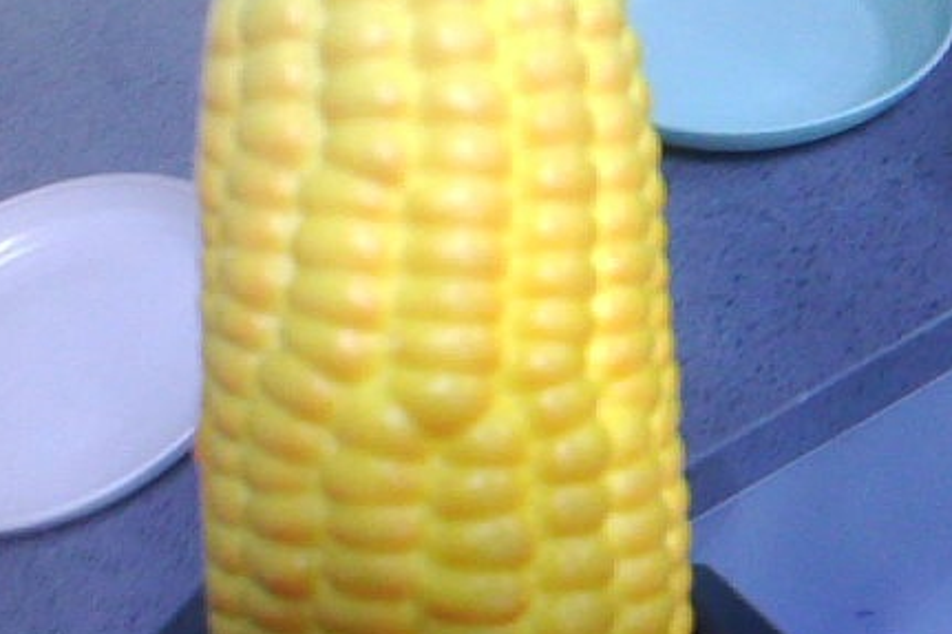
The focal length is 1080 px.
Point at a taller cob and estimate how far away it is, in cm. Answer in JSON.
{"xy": [440, 451], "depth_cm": 8.6}
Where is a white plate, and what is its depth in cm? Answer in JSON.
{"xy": [14, 383], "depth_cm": 49.3}
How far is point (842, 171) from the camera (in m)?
0.508
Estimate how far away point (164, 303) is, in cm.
50.6
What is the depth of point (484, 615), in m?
0.087
